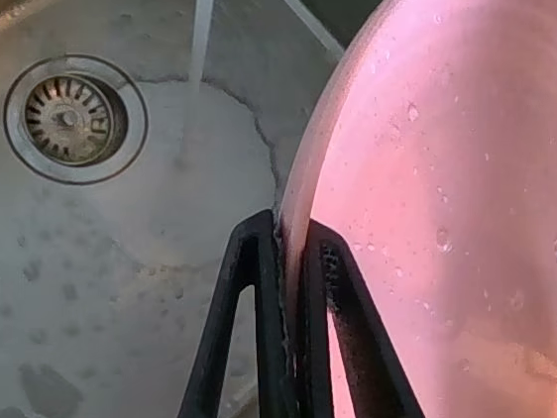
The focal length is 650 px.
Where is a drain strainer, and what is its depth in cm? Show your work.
Location: (71, 103)
Edge pixels: (4, 119), (146, 119)
Span in the image = 146 - 4 = 142 px
True span: about 11.6 cm
Depth = focal length * true span / span in the image = 650 * 11.6 / 142 = 53.1 cm
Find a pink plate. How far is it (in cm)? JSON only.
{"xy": [516, 159], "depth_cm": 19.5}
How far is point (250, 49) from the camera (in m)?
0.592
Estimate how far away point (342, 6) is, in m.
0.566
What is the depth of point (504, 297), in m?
0.198
